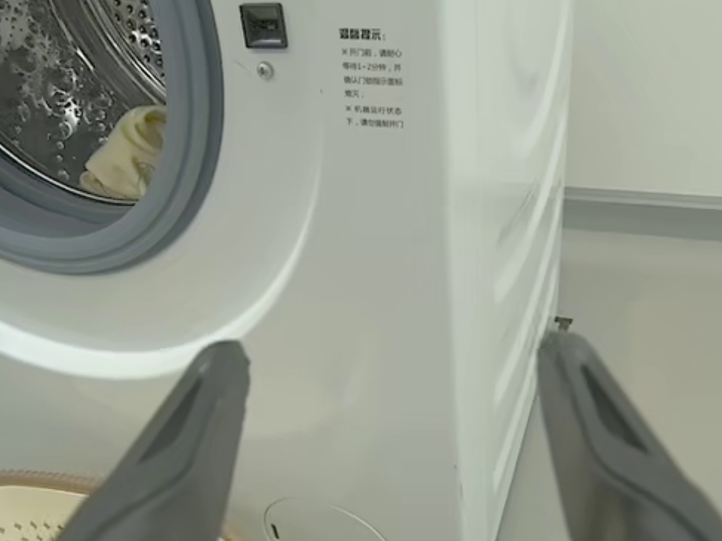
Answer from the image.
**The spot at (63, 443) or the spot at (647, 15), which one's closer? Tell me briefly.**
Looks like the spot at (63, 443).

**how far away is the spot at (418, 178) from the camera in this shot
Tell me briefly.**
That's 35.4 cm.

**camera to the spot at (521, 64) distance pls
Tell me briefly.**
Somewhere near 46.4 cm.

**please estimate depth for the spot at (436, 266)
Tell me briefly.**
Roughly 37.9 cm.

